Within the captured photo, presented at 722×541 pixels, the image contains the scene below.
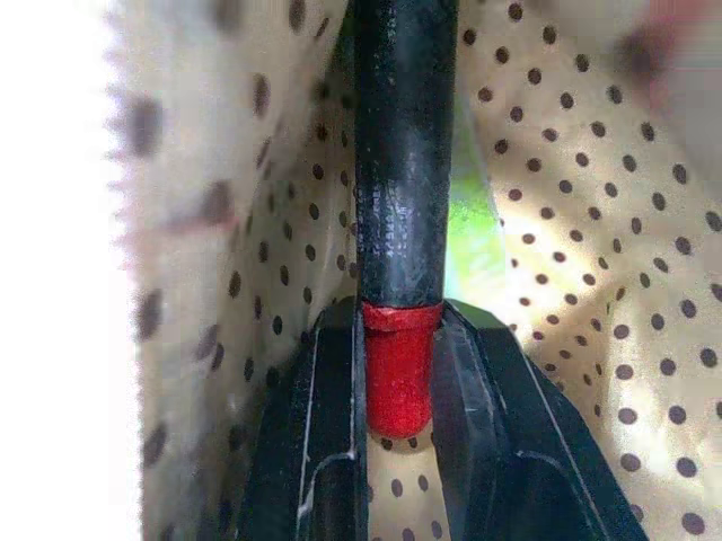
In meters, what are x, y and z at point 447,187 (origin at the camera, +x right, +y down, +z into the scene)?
(0.018, -0.016, 0.087)

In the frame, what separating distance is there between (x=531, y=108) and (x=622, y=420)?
0.078 meters

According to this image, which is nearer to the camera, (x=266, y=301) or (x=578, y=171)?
(x=266, y=301)

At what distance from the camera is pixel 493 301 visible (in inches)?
4.82

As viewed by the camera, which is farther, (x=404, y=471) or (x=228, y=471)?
(x=404, y=471)

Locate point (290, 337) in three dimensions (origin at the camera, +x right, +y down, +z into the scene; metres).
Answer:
(-0.013, 0.013, 0.088)

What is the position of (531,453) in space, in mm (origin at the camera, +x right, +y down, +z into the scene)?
(24, 25, 59)

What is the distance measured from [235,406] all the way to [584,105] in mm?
102

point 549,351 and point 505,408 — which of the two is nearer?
point 505,408

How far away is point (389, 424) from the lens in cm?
9.7

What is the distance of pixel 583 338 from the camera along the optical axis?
0.116m

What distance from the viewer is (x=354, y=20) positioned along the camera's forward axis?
0.263 ft

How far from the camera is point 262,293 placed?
7.6cm

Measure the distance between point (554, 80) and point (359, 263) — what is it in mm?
66

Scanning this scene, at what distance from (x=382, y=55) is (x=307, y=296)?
0.161ft

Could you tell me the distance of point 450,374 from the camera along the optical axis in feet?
0.249

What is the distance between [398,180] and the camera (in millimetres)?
83

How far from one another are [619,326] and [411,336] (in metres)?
0.058

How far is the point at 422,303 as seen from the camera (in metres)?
0.089

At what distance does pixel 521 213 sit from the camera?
11.9 centimetres
